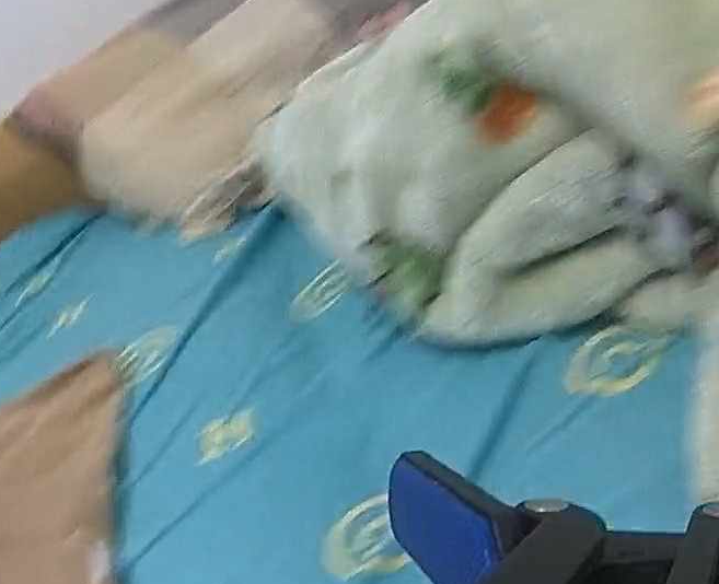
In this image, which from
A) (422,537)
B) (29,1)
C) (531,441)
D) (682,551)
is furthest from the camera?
(29,1)

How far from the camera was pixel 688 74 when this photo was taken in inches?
15.78

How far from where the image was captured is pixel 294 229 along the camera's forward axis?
908 millimetres

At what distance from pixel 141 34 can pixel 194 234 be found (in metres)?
0.36

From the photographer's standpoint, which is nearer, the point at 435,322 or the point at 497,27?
the point at 497,27

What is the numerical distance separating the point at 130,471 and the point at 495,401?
267mm

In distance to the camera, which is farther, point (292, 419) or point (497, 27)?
point (292, 419)

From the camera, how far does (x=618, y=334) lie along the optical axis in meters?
0.53

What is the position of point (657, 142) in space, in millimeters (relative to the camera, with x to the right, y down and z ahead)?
(165, -78, 419)

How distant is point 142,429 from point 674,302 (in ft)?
1.33

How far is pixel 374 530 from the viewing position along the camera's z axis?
47.2cm

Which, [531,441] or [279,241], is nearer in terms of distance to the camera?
[531,441]

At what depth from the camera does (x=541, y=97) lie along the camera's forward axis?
1.685ft

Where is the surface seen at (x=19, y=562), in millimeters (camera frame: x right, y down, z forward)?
(-216, 182, 481)

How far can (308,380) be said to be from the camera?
637mm

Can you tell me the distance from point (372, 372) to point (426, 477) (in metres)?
0.49

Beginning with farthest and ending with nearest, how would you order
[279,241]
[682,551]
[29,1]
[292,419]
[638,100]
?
1. [29,1]
2. [279,241]
3. [292,419]
4. [638,100]
5. [682,551]

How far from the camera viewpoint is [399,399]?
0.57 m

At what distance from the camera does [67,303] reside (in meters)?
0.89

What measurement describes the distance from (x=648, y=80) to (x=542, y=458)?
0.724 ft

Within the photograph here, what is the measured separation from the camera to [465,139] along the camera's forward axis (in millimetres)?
531

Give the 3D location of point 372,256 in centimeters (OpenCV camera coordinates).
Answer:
(1.0, -2.6, 59.9)

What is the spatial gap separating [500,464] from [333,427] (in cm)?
14.2
